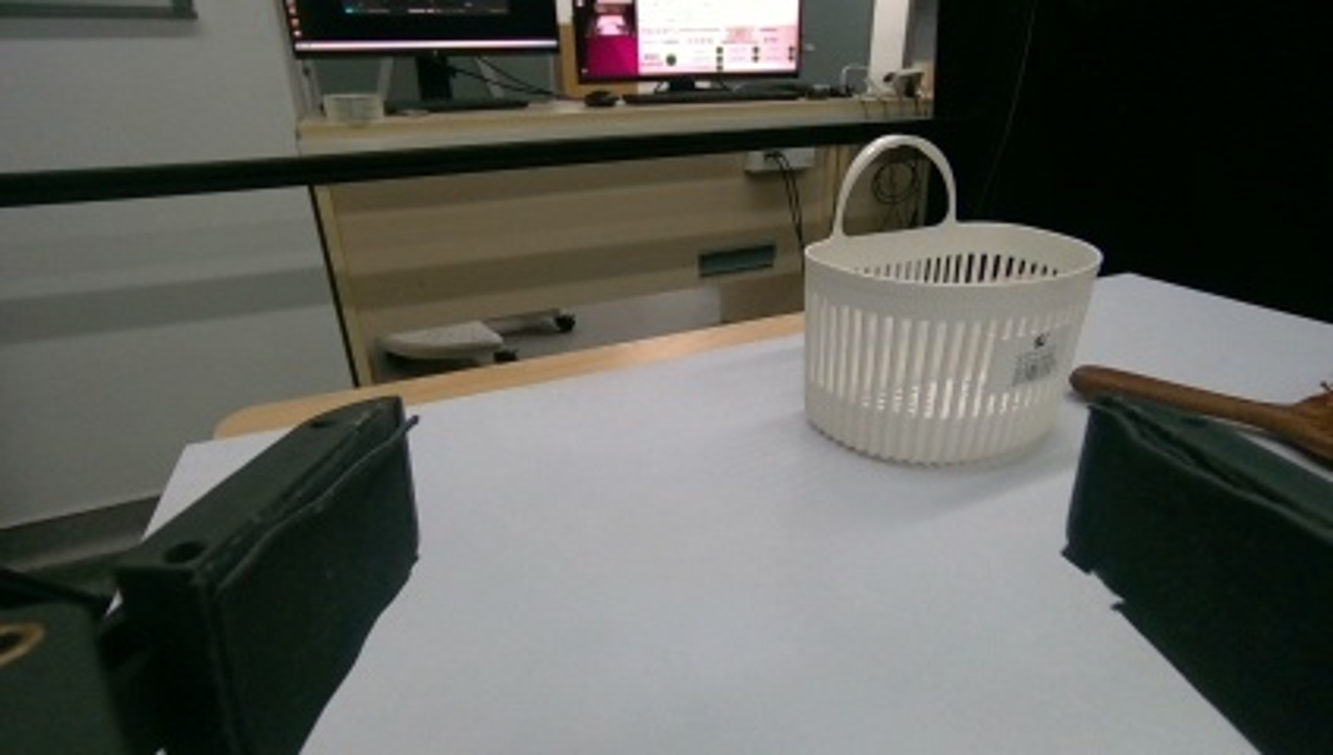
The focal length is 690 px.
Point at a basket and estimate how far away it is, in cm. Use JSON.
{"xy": [947, 306], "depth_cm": 31.6}
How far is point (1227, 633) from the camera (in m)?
0.067
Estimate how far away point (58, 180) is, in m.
0.855
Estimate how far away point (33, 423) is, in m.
1.184
